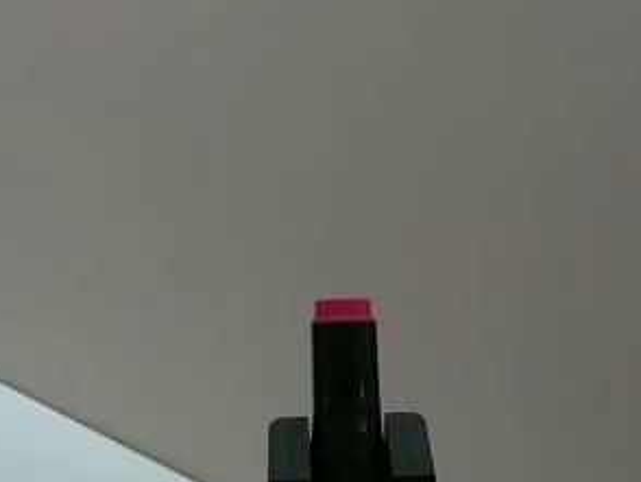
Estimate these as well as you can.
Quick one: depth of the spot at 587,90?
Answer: ~0.376 m.
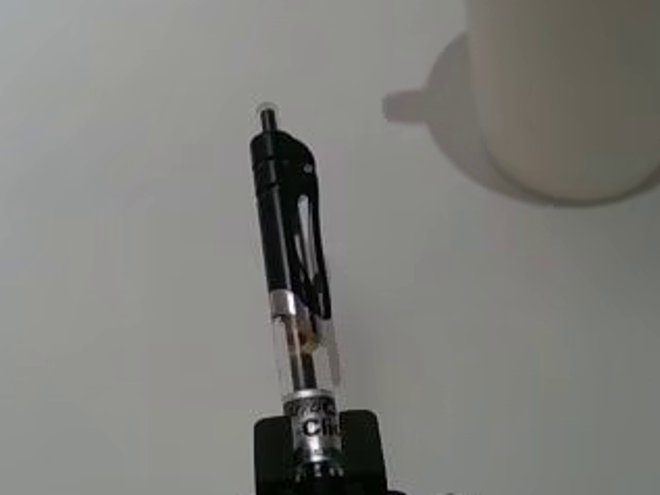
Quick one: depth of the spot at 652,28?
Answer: ~0.185 m.
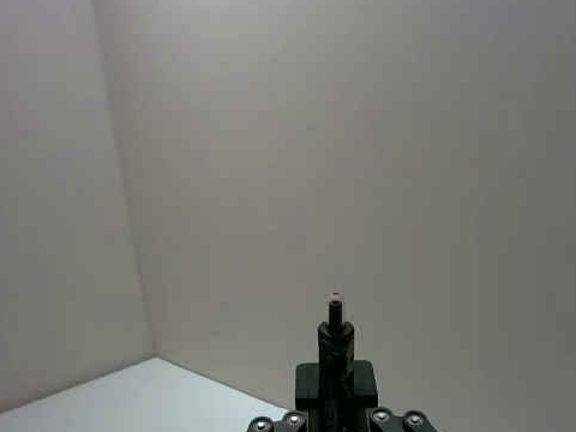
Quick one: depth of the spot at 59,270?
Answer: ~0.832 m.
